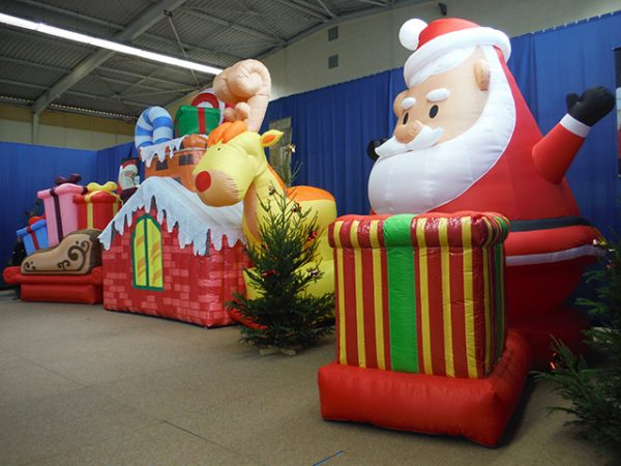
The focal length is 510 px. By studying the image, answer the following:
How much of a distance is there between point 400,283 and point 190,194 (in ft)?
9.95

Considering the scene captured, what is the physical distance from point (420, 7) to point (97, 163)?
6.90 metres

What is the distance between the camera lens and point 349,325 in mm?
2197

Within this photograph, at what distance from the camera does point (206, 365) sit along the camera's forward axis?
3242mm

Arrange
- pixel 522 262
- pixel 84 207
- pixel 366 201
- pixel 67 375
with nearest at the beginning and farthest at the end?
1. pixel 522 262
2. pixel 67 375
3. pixel 366 201
4. pixel 84 207

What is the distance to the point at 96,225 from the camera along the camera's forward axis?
23.8 feet

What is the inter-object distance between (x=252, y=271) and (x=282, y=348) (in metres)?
0.74

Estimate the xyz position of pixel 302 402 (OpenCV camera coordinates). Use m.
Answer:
(-0.04, 0.83, 2.49)

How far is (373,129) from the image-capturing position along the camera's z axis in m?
5.31

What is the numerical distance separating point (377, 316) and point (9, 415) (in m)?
1.82

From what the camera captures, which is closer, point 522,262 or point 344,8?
point 522,262

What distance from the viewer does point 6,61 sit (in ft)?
31.8

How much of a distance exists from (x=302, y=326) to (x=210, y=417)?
4.42 feet

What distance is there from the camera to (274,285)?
3.51 meters

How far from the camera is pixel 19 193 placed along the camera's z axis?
30.8ft

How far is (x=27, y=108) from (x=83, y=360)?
11192mm

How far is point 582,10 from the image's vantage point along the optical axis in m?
6.29

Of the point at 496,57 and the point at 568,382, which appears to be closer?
the point at 568,382

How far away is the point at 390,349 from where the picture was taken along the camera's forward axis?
209 centimetres

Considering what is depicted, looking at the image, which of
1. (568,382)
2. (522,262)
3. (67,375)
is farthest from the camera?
(67,375)

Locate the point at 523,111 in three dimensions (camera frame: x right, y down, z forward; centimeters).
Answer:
(122, -69, 289)

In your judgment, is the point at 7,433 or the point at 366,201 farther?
the point at 366,201

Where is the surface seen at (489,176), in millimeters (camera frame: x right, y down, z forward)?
(948, -299, 2688)
